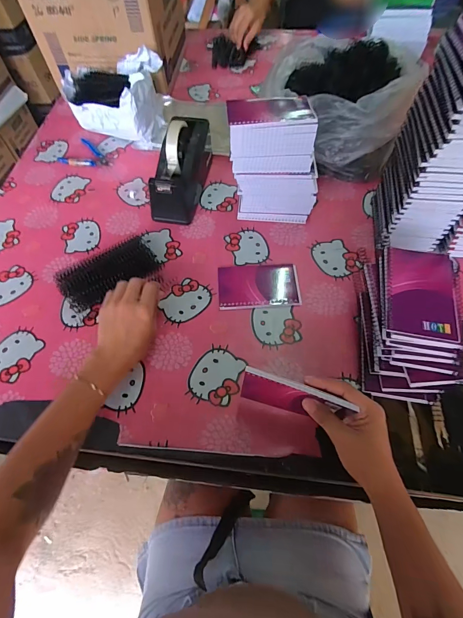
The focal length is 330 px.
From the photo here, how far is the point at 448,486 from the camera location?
0.405m

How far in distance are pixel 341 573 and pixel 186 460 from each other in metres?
0.306

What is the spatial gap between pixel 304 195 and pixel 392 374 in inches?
13.10

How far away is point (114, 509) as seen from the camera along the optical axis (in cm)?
117.5

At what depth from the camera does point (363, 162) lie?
2.121ft

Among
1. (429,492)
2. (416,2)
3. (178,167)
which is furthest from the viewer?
(416,2)

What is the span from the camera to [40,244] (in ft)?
2.020

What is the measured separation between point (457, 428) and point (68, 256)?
0.674 metres

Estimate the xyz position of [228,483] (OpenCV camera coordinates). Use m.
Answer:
(-0.004, 0.230, 0.431)

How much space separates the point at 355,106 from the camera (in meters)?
0.558

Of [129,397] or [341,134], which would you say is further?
[341,134]

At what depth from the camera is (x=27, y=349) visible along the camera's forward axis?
0.507 meters

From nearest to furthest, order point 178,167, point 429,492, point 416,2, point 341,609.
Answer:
point 429,492 → point 341,609 → point 178,167 → point 416,2

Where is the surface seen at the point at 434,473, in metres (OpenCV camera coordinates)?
(0.253, 0.205, 0.411)

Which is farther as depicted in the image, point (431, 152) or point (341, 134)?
point (341, 134)

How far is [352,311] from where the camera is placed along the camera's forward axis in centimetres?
51.7

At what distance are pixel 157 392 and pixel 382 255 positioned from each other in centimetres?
37.4

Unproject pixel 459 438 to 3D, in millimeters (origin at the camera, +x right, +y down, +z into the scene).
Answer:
(296, 168, 428)

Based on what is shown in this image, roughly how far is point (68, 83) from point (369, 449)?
2.950ft

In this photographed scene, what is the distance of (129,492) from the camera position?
1.192 m

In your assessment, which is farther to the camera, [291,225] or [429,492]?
[291,225]

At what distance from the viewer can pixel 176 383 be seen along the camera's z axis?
1.553ft

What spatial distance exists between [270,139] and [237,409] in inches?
16.27
